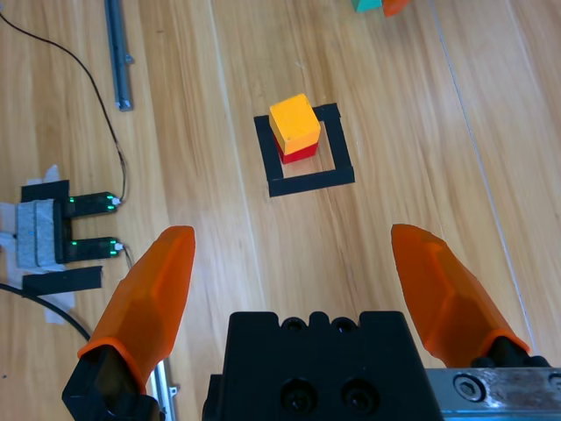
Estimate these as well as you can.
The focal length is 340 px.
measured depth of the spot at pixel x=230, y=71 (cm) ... 42.6
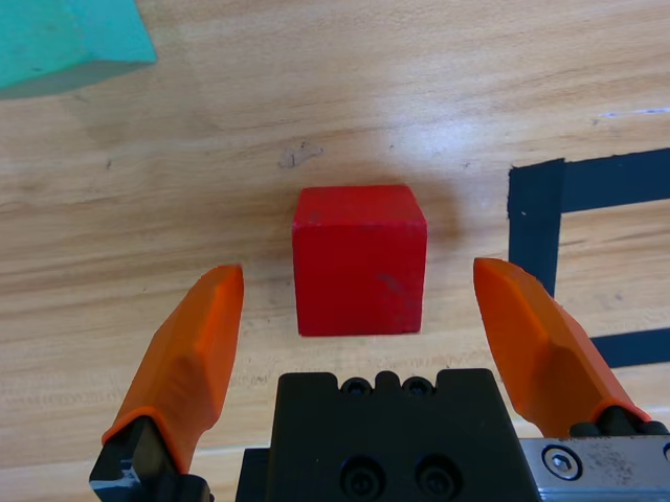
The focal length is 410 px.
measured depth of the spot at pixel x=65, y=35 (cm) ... 9.9
